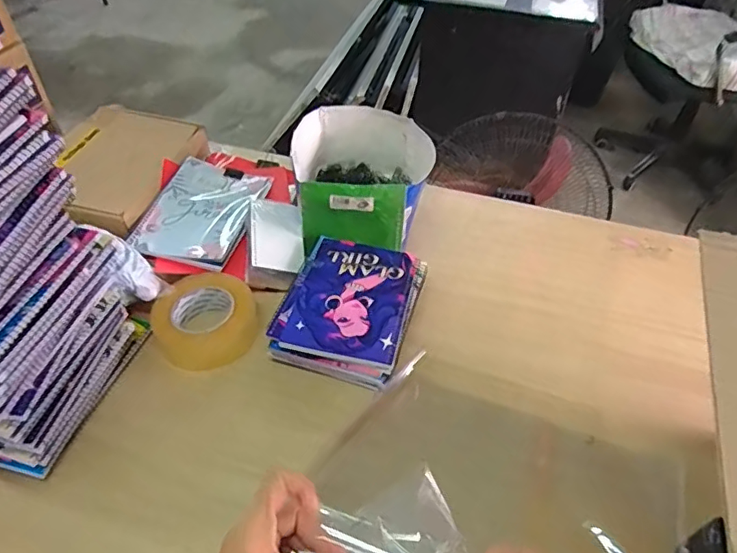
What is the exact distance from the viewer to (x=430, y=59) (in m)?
2.416

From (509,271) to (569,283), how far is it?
0.097 m

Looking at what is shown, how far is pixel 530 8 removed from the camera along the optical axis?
2.168m

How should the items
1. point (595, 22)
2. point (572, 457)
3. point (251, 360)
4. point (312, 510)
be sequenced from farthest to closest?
point (595, 22)
point (251, 360)
point (572, 457)
point (312, 510)

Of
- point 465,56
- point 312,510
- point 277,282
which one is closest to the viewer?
point 312,510

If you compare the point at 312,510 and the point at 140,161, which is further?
the point at 140,161

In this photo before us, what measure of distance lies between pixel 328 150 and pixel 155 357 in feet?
1.608

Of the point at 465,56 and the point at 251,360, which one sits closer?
the point at 251,360

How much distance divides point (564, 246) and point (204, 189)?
2.070 feet

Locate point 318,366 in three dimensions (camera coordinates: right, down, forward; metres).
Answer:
(-0.064, 0.115, 0.698)

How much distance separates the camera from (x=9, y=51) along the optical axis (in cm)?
100.8

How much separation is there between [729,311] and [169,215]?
779mm

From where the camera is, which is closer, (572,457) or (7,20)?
(572,457)

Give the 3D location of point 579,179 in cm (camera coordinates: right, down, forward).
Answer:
(46.3, -21.2, 119.4)

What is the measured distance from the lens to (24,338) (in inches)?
21.71

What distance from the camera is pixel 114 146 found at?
1001mm

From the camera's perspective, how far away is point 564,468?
2.116ft

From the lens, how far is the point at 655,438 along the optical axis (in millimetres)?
676

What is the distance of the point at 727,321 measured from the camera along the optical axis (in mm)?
433

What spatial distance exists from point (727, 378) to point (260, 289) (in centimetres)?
61.5

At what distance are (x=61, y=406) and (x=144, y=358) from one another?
12.0 centimetres

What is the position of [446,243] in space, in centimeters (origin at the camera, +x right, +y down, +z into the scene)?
(13.1, -5.4, 91.1)

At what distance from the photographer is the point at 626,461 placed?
65.4cm
